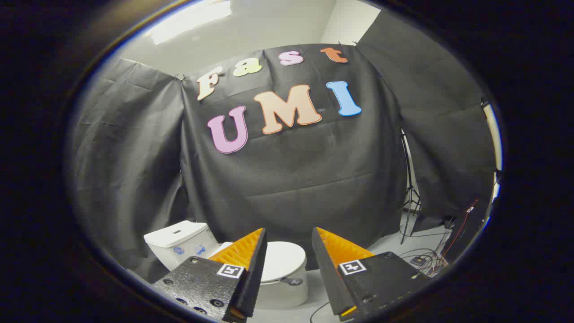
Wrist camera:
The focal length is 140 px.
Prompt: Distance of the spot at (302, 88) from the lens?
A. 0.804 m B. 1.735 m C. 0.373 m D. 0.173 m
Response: A

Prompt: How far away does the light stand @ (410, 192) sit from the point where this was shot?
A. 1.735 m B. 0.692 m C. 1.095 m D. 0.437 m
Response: B

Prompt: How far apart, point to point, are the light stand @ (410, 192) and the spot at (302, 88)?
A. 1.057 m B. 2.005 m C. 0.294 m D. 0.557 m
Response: A

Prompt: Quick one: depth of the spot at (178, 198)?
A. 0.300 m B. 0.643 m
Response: B

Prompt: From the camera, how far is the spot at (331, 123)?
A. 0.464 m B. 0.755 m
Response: B

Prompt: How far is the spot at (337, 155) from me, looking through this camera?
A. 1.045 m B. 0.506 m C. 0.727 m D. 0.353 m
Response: C

